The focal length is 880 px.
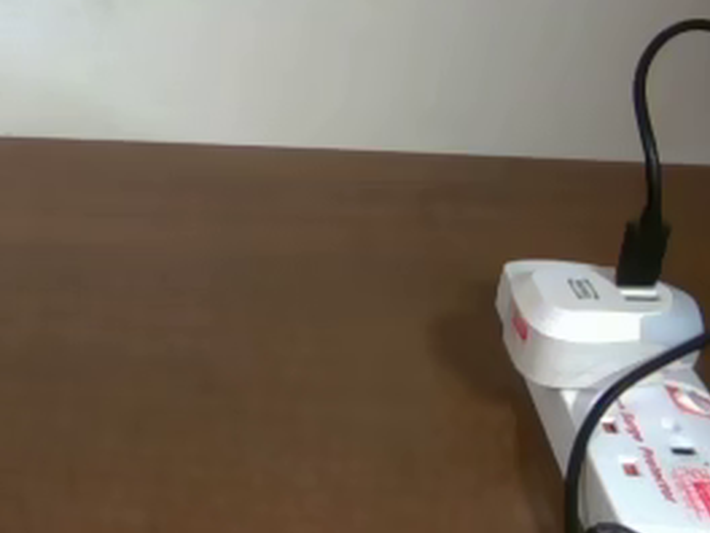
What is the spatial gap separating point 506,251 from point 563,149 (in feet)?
0.519

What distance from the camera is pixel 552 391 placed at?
1.268 ft

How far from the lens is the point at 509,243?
54.0cm

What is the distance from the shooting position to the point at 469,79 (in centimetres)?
62.3

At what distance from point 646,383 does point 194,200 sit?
280 millimetres

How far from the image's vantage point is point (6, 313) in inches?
16.27

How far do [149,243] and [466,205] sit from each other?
0.206 m

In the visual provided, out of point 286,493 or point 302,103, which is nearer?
point 286,493

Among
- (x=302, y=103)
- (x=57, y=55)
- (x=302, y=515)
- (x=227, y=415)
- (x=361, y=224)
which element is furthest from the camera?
(x=302, y=103)

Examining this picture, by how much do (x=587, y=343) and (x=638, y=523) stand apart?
7.9 cm

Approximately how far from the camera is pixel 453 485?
356 millimetres

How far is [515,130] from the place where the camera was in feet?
2.124

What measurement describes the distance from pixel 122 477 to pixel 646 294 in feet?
0.728

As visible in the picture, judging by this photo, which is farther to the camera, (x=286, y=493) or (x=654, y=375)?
(x=654, y=375)

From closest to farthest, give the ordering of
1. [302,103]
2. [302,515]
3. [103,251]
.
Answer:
1. [302,515]
2. [103,251]
3. [302,103]

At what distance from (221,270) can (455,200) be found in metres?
0.178

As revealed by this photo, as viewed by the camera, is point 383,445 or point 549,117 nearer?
point 383,445

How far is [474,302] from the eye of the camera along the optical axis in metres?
0.477

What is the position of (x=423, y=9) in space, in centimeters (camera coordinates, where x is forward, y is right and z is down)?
(59.4, 4.3, -16.9)

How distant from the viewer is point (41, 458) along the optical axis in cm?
33.1

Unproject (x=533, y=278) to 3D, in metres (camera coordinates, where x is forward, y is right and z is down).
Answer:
(0.389, 0.071, 0.005)

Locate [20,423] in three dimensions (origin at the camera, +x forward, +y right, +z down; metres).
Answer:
(0.348, -0.139, 0.067)

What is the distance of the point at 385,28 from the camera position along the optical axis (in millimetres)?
597
